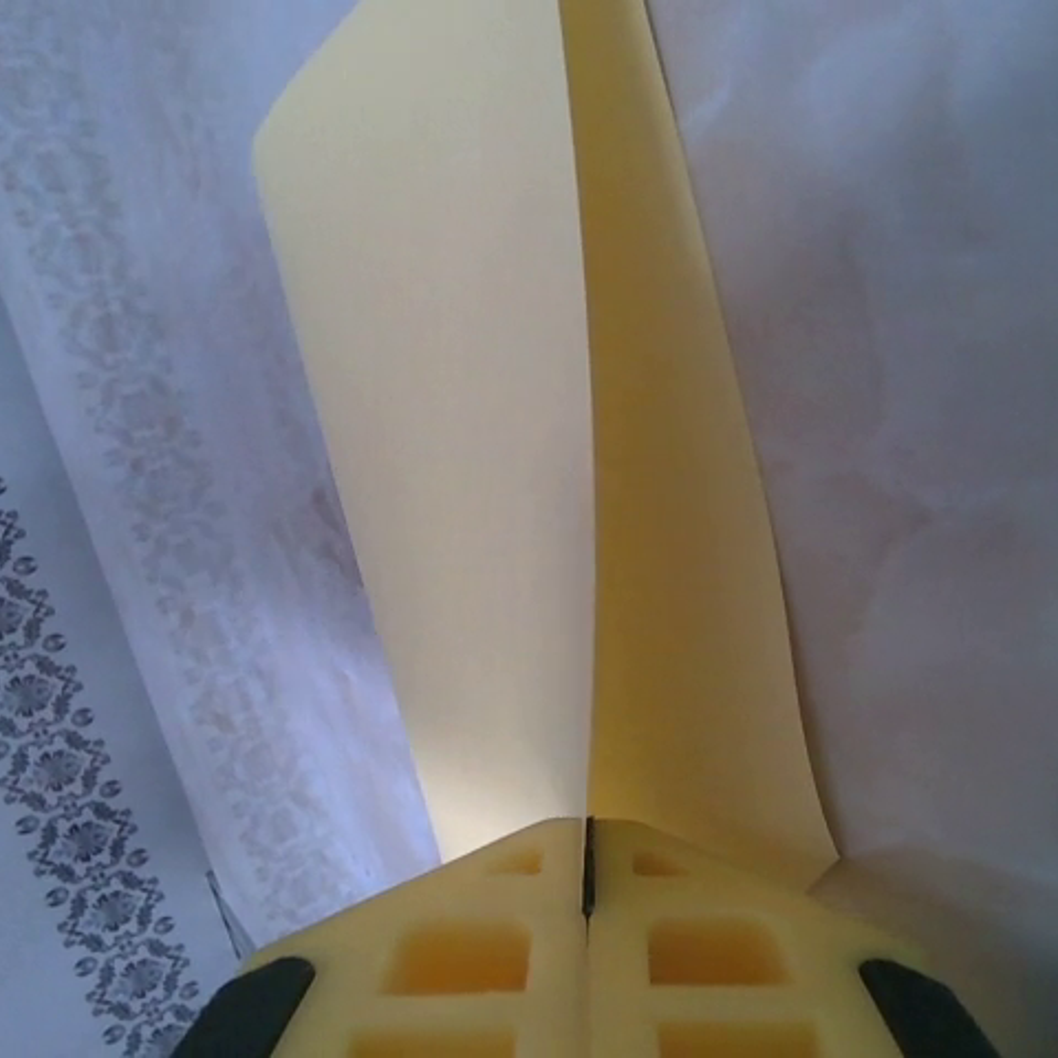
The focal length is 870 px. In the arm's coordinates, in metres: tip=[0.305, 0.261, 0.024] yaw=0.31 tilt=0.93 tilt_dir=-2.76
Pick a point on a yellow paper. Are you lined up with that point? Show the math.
Yellow paper: pixel (422, 164)
Going straight down, the gripper lands at: (689, 806)
Gap right in the picture ≈ -0.043 m
Gap up in the picture ≈ 0.065 m
Picture right, in the arm's axes = (cos(yaw), sin(yaw)) = (cos(0.31), sin(0.31)) = (0.952, 0.305)
Picture up, in the arm's axes = (-sin(yaw), cos(yaw)) = (-0.305, 0.952)
Move = gap right * picture right + gap up * picture up = -0.043 * (0.952, 0.305) + 0.065 * (-0.305, 0.952) = (-0.061, 0.049) m
Goal = tip + move = (0.305, 0.261) + (-0.061, 0.049) = (0.244, 0.310) m
Distance to move = sqrt((-0.061)^2 + 0.049^2) = 0.078 m
Lined up (within 0.02 m)? 0.078 >= 0.02, so no
